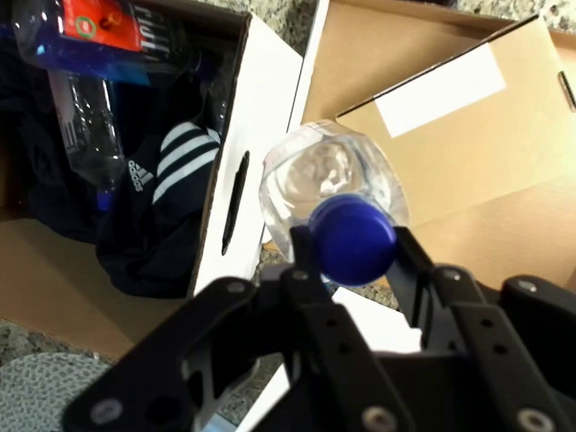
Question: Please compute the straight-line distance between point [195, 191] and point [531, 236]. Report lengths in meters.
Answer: 0.416 meters.

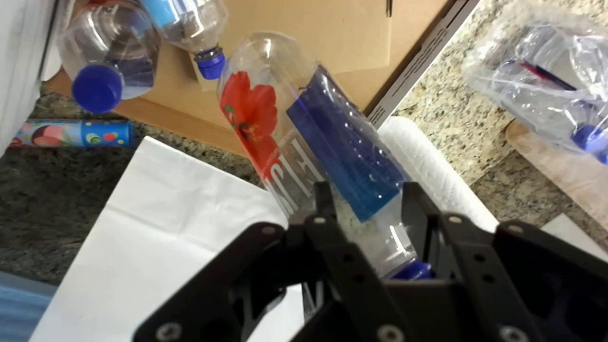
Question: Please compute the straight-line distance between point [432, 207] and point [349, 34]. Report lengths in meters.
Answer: 0.302 meters.

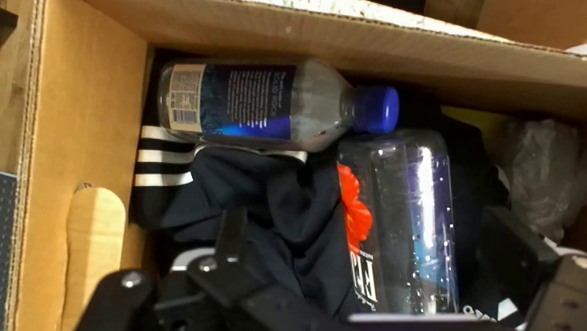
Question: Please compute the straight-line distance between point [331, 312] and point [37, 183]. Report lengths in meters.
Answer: 0.227 meters.

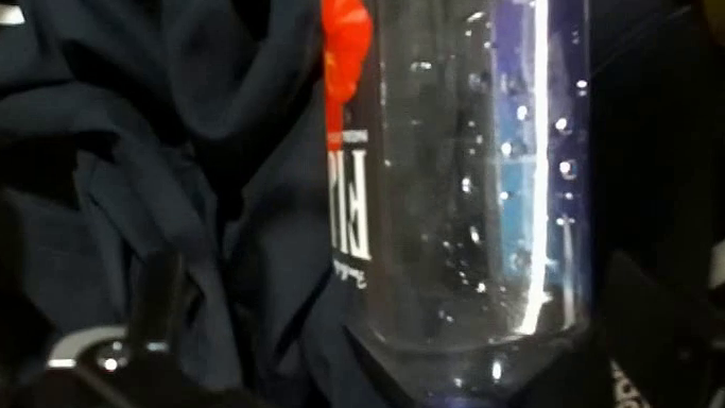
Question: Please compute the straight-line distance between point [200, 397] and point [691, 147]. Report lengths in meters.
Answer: 0.182 meters.

